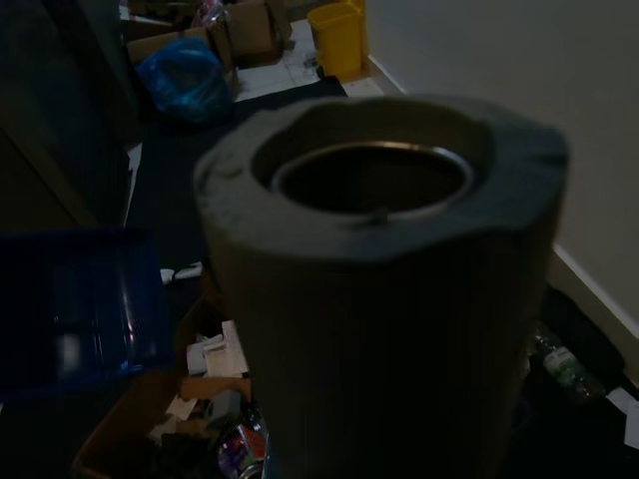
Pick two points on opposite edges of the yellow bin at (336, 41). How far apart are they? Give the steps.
Actual size ≈ 17.2 cm
Edge pixels: (314, 41), (360, 41)
Size in the image = 360 - 314 = 46 px
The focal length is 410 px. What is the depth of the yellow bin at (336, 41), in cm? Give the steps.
Depth = focal length × actual size / size in the image = 410 × 17.2 / 46 = 153.3 cm
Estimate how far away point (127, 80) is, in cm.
140.1
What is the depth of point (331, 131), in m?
0.071
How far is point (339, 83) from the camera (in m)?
1.521
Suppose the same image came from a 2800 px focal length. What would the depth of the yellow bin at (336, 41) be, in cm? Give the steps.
Depth = focal length × actual size / size in the image = 2800 × 17.2 / 46 = 1047.0 cm
